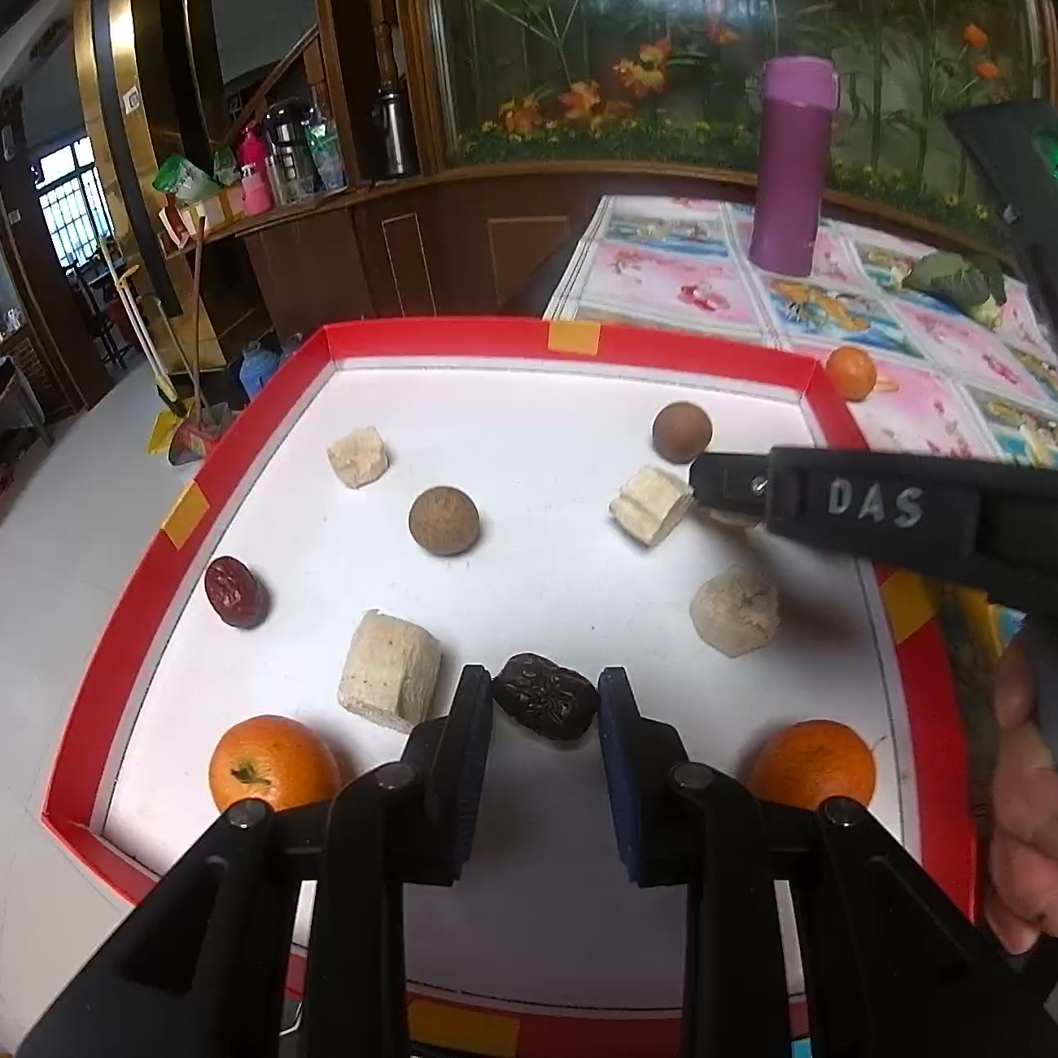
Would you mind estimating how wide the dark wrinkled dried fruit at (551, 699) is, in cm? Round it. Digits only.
2
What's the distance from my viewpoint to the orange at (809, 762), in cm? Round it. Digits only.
10
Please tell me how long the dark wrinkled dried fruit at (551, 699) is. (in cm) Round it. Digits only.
3
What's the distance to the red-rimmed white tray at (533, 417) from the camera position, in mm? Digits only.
214
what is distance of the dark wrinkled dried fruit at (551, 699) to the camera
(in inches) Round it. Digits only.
5
